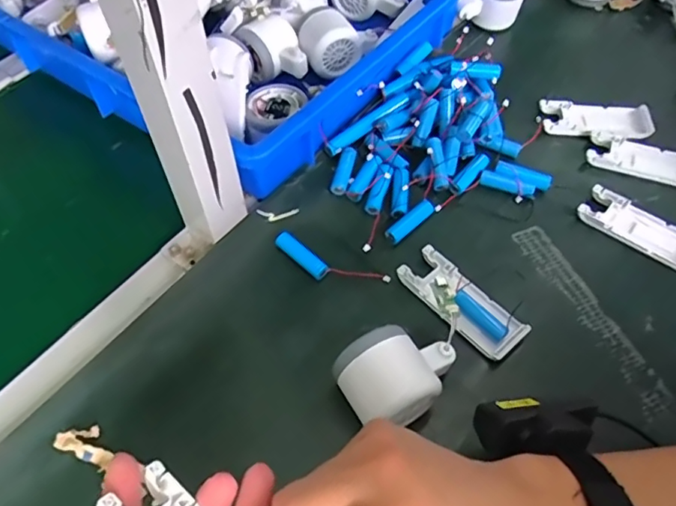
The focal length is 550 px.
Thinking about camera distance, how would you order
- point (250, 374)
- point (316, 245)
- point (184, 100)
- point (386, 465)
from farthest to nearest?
point (316, 245) → point (250, 374) → point (184, 100) → point (386, 465)

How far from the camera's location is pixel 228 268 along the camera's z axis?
1.517 ft

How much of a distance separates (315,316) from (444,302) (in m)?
0.111

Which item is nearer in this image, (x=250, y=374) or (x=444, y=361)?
(x=444, y=361)

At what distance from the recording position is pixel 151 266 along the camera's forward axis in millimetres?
460

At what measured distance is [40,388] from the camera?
1.295ft

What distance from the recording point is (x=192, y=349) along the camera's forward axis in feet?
1.410

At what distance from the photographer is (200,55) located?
13.47 inches

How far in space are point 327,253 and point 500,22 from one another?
1.240ft

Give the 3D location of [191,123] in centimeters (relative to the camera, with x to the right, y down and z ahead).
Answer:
(-9.7, -8.6, 36.4)

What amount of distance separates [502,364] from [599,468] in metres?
0.130

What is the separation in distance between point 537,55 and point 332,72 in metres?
0.249

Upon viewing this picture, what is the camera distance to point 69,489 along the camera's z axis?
359 millimetres

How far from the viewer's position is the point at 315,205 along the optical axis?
1.622 ft

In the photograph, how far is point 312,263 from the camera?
0.450m

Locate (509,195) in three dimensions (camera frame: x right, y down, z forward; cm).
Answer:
(15.6, -5.2, 50.3)

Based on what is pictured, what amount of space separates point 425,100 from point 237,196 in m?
0.213

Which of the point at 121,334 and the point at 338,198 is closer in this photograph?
the point at 121,334

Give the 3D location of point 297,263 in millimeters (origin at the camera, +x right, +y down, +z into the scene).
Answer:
(-33, 8, 455)

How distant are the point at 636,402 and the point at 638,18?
504 millimetres

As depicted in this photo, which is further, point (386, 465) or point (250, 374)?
point (250, 374)

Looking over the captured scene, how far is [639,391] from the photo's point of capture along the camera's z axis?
0.398 m

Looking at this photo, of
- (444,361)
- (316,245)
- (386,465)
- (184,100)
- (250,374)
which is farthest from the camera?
(316,245)
